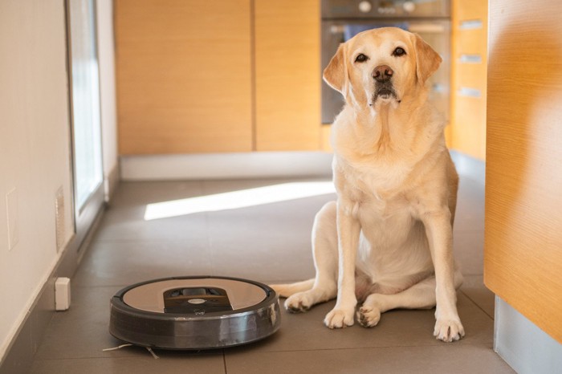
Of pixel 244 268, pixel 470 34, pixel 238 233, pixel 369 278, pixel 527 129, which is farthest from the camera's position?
pixel 470 34

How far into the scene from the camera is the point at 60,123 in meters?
3.38

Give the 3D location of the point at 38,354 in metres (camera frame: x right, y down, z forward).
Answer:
(-0.78, 0.54, 2.52)

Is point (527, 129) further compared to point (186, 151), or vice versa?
point (186, 151)

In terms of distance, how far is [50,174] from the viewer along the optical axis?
10.1 ft

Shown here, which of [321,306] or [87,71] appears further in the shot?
[87,71]

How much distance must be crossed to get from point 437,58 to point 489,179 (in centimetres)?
52

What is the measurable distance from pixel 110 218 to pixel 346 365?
2.70 m

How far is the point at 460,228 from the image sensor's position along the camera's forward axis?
14.5 ft

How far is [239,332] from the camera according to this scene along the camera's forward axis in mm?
2512

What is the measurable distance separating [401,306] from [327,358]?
54 cm

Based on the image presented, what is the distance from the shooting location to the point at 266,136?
251 inches

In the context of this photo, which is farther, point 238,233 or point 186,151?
point 186,151

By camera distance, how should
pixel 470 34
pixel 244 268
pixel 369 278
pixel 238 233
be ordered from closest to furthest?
pixel 369 278 < pixel 244 268 < pixel 238 233 < pixel 470 34

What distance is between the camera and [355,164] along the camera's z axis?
2.75 metres

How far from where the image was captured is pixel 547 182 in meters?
2.01

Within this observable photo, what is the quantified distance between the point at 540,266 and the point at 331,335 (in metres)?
0.85

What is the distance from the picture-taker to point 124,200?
17.8 feet

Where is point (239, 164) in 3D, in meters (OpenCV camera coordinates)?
(-0.34, -0.18, 6.39)

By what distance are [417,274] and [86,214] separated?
6.57 feet

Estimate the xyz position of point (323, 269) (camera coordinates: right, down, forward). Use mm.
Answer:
(163, 318, 3045)

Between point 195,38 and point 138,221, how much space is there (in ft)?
6.72

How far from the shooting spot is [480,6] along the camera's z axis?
18.3ft
